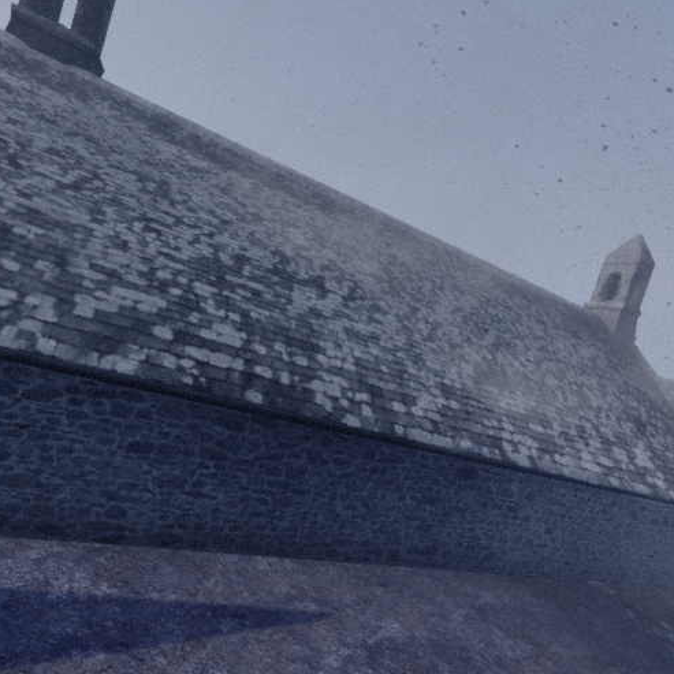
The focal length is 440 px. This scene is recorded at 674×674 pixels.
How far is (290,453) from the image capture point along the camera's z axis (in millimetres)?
8200

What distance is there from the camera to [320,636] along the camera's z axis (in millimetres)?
6418

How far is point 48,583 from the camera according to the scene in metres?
5.84

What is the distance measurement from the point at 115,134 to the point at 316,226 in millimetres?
5494

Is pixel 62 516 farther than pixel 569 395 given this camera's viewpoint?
No

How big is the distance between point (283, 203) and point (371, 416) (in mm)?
7201

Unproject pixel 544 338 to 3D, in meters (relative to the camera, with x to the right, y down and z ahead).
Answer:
(7.40, 0.11, 15.62)

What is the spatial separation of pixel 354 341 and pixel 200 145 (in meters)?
7.39

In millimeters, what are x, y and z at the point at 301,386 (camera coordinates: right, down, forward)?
(-693, 991, 8504)

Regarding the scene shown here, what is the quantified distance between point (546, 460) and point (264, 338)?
25.6 feet

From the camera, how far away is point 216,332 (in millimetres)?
8304

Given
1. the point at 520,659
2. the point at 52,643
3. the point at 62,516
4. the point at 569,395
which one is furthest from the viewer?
the point at 569,395

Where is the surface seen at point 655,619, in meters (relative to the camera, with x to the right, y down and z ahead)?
(8.28, 7.37, 10.86)

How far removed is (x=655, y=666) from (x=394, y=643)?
617 centimetres

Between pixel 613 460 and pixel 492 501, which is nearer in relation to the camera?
pixel 492 501

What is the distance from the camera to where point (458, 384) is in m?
11.2

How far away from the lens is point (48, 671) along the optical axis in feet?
14.9

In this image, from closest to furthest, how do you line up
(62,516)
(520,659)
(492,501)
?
1. (62,516)
2. (520,659)
3. (492,501)

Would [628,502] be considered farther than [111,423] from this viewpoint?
Yes

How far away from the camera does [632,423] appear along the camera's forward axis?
14.9 metres

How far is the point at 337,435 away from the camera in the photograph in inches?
337

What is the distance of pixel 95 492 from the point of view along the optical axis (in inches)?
274

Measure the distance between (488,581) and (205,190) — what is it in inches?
470
